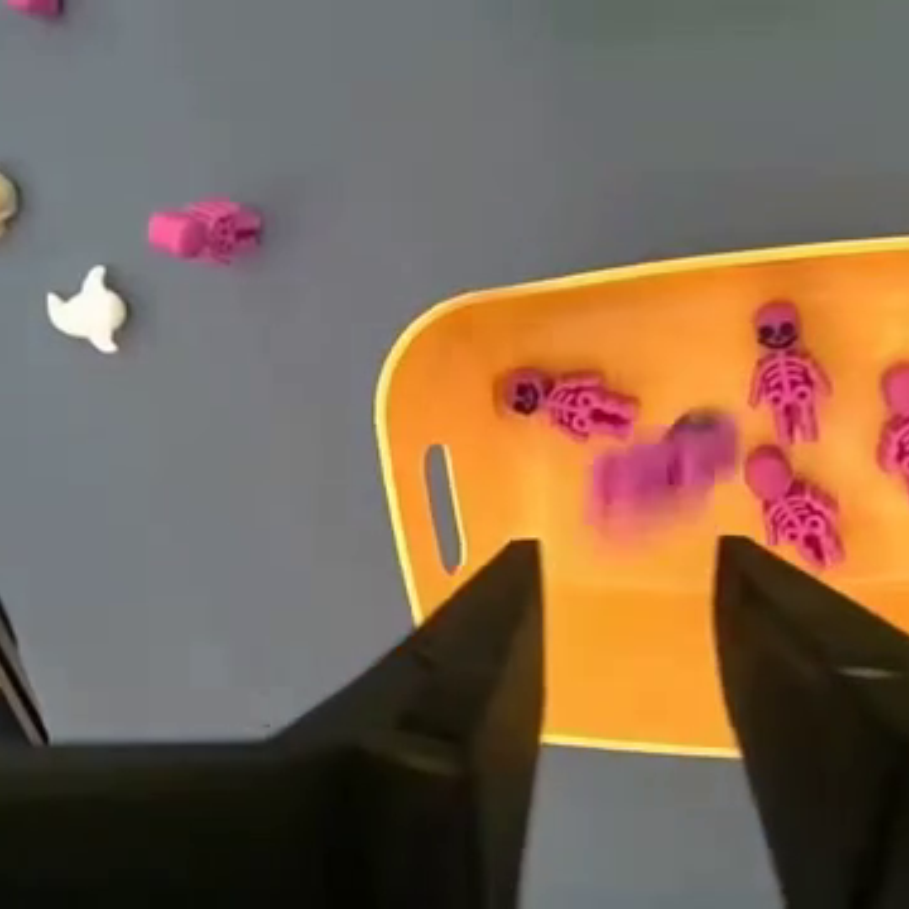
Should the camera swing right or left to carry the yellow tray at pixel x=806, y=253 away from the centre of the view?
Left.
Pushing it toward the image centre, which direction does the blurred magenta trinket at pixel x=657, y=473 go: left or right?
Left.
